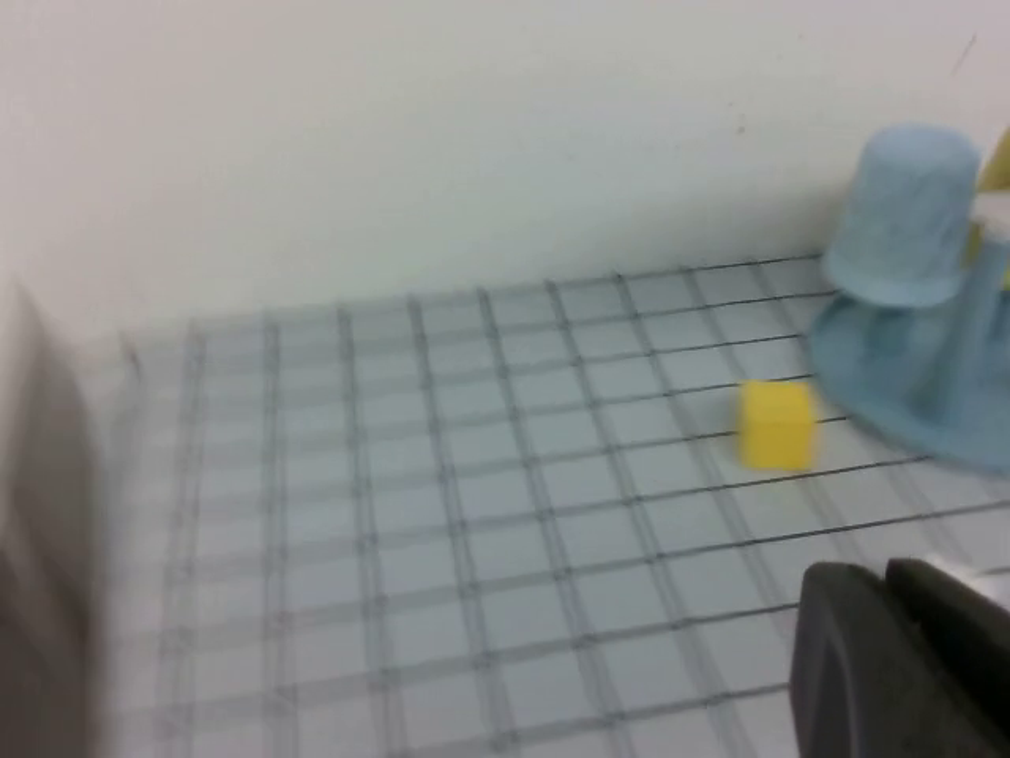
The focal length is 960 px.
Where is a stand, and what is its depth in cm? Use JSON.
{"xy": [931, 397], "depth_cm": 61.6}
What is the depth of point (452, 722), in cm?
46.9
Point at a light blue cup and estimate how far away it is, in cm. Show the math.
Location: (908, 218)
Opposite edges: (886, 306), (915, 124)
Size in pixels = sqrt((915 - 886)**2 + (306 - 124)**2) = 184 px
Real size ~ 11.0 cm
Depth = focal length * real size / size in pixels = 960 * 11.0 / 184 = 57.4 cm
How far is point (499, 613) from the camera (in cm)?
51.8
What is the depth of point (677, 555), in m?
0.546
